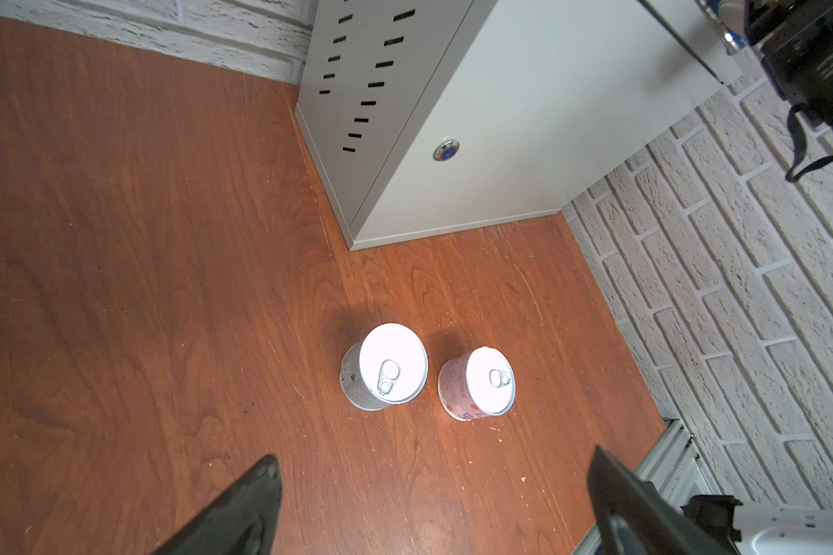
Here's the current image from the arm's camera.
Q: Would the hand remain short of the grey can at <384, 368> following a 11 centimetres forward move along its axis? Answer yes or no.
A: yes
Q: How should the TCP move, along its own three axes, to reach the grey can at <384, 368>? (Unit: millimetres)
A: left 48 millimetres / down 116 millimetres / forward 182 millimetres
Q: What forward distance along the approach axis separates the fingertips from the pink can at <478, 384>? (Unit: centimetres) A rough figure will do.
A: 21 centimetres
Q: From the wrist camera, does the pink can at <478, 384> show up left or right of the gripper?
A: right
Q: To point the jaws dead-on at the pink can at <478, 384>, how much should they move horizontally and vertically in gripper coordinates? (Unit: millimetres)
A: right 52 millimetres / down 165 millimetres
